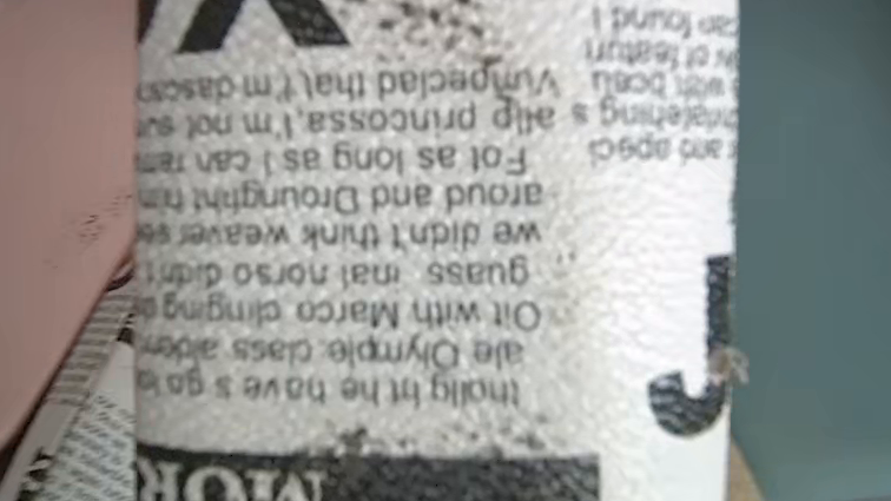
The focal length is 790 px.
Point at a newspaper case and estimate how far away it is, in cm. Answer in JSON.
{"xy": [435, 256], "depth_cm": 6.3}
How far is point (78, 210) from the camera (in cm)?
21.3
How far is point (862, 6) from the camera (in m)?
0.260
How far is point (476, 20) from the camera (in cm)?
6.4
